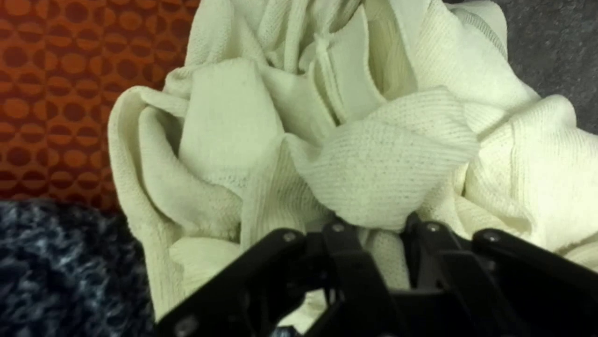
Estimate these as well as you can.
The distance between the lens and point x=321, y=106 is 19 centimetres.
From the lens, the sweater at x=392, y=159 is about 13 centimetres away.
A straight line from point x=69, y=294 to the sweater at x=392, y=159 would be 20 centimetres long.
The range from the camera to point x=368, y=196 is 14 centimetres.
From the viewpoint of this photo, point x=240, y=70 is 19 centimetres away.
